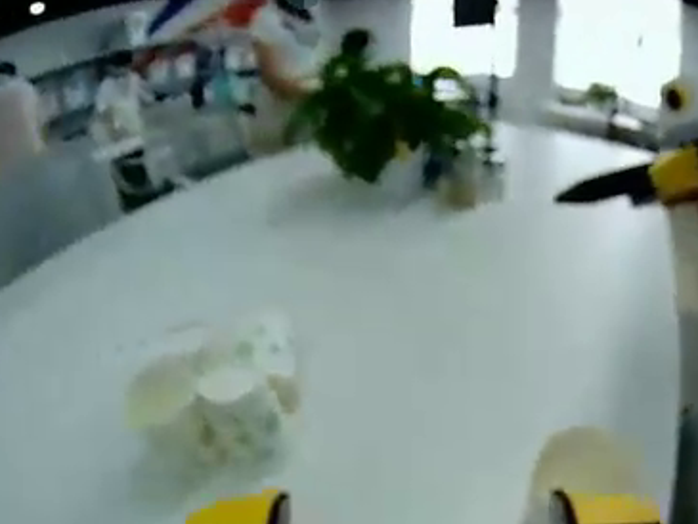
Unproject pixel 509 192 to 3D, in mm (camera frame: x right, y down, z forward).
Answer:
(356, -166, 863)

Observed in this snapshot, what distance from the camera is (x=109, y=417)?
0.362 meters

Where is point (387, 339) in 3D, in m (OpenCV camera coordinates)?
(0.042, 0.084, 0.439)

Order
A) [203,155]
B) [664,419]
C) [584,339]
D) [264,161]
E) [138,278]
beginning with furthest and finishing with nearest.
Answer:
[203,155] → [264,161] → [138,278] → [584,339] → [664,419]

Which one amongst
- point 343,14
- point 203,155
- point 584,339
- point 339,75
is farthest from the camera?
point 343,14

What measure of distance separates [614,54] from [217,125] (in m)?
4.373

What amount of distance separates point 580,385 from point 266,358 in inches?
11.89

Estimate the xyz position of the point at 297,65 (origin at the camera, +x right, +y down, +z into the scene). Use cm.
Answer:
(-23.0, -79.1, 150.6)

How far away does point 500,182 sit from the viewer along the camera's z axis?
31.75 inches

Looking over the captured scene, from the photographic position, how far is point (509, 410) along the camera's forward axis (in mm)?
329

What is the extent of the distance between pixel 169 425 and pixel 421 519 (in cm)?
19.7

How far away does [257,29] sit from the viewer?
1.406m

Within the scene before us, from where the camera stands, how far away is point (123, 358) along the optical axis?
450 millimetres

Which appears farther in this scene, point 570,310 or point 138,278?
point 138,278

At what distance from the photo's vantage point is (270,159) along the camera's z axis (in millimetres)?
1308

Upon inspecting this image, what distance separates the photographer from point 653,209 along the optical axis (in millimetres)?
776

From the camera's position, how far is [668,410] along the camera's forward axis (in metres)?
0.288

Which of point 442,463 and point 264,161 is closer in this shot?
point 442,463

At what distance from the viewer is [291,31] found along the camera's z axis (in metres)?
1.443

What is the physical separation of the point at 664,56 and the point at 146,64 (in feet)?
20.168

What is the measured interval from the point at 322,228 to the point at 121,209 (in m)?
2.580

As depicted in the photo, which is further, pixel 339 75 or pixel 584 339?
pixel 339 75

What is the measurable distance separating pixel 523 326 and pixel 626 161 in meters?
1.217
